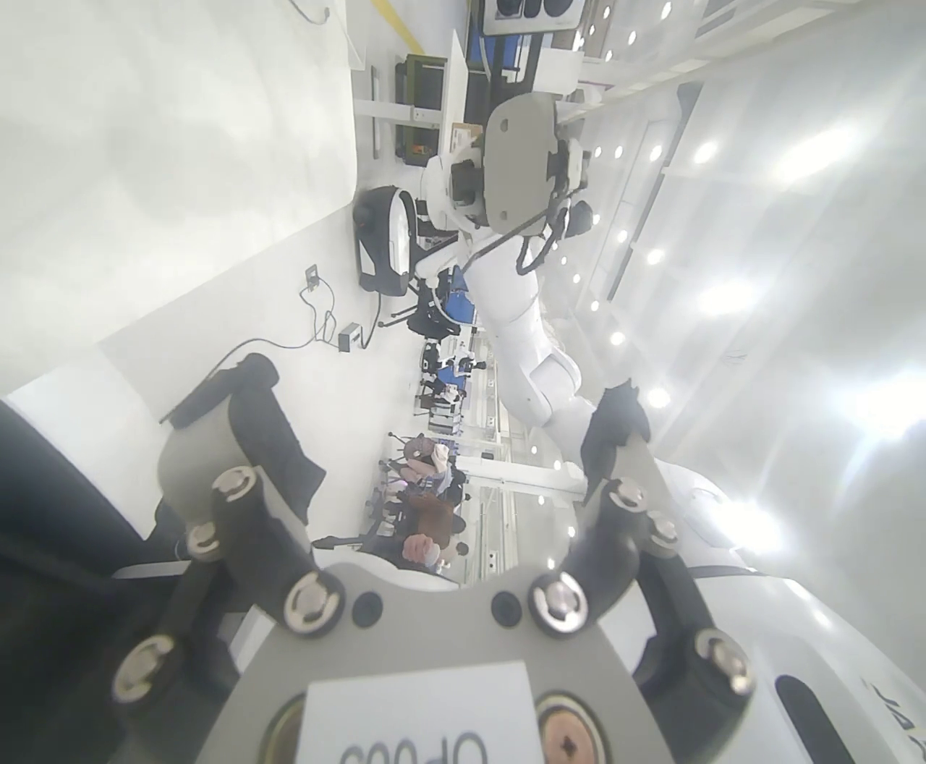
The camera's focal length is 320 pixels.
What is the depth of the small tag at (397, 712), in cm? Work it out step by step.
Physical size ≈ 3.2 cm
Opposite edges: (304, 712), (534, 712)
Apparent size = 534 - 304 = 230 px
Distance from the camera = focal length × physical size / apparent size = 320 × 3.2 / 230 = 4.5 cm
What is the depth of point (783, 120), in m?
3.754
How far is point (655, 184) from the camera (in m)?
5.216
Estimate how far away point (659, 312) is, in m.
5.160
